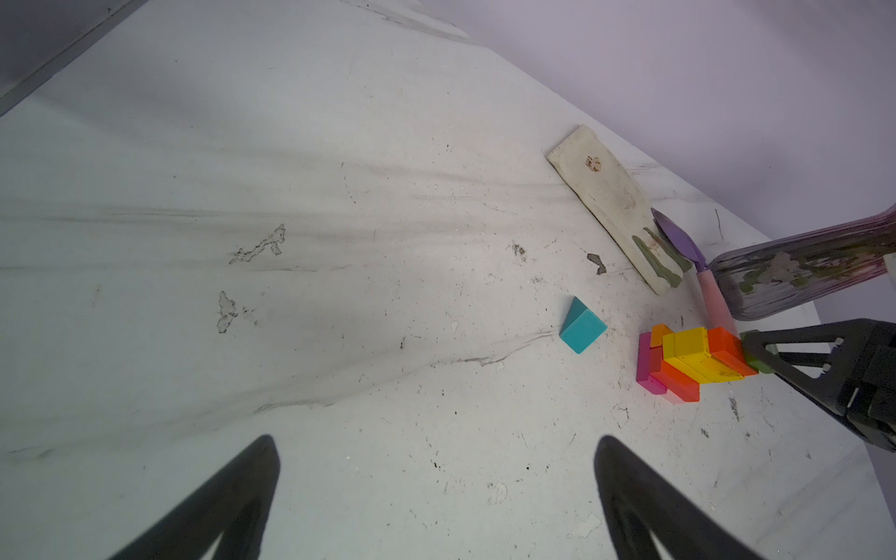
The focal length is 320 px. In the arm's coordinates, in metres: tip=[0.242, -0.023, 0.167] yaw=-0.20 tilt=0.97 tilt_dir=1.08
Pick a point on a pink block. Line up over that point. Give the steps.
Pink block: pixel (645, 380)
Going straight down, the gripper lands at: (352, 447)
Gap right in the image ≈ 0.309 m
Gap up in the image ≈ 0.057 m
Image right, in the arm's axes = (cos(yaw), sin(yaw)) = (cos(-0.20), sin(-0.20)) = (0.980, -0.199)
Image up, in the arm's axes = (-sin(yaw), cos(yaw)) = (0.199, 0.980)
Move = gap right × image right + gap up × image up = 0.309 × (0.980, -0.199) + 0.057 × (0.199, 0.980) = (0.314, -0.006) m
New position = tip + move = (0.242, -0.023) + (0.314, -0.006) = (0.556, -0.029) m
Distance to move = √(0.314² + (-0.006)²) = 0.314 m
Already lined up (within 0.02 m)? 0.314 ≥ 0.02, so no
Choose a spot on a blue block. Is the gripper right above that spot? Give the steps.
Blue block: pixel (583, 327)
Going straight down, the gripper lands at: (352, 447)
Gap right in the image ≈ 0.223 m
Gap up in the image ≈ 0.101 m
Image right, in the arm's axes = (cos(yaw), sin(yaw)) = (cos(-0.20), sin(-0.20)) = (0.980, -0.199)
Image up, in the arm's axes = (-sin(yaw), cos(yaw)) = (0.199, 0.980)
Move = gap right × image right + gap up × image up = 0.223 × (0.980, -0.199) + 0.101 × (0.199, 0.980) = (0.239, 0.055) m
New position = tip + move = (0.242, -0.023) + (0.239, 0.055) = (0.481, 0.032) m
Distance to move = √(0.239² + 0.055²) = 0.245 m
Lined up (within 0.02 m)? 0.245 ≥ 0.02, so no
